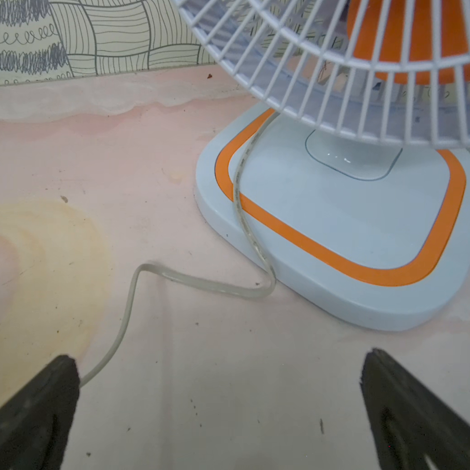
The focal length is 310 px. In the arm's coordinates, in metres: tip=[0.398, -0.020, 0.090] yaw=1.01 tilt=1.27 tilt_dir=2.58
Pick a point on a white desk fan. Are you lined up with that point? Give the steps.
White desk fan: pixel (418, 39)
Where the gripper would land if it went straight down: (218, 426)
Gap right in the image ≈ 0.068 m
Gap up in the image ≈ 0.077 m
Image right, in the arm's axes = (cos(yaw), sin(yaw)) = (cos(1.01), sin(1.01)) = (0.532, 0.847)
Image up, in the arm's axes = (-sin(yaw), cos(yaw)) = (-0.847, 0.532)
Move = gap right * image right + gap up * image up = 0.068 * (0.532, 0.847) + 0.077 * (-0.847, 0.532) = (-0.029, 0.099) m
New position = tip + move = (0.398, -0.020) + (-0.029, 0.099) = (0.369, 0.079) m
Distance to move = sqrt((-0.029)^2 + 0.099^2) = 0.103 m
Lined up (within 0.02 m)? 0.103 >= 0.02, so no
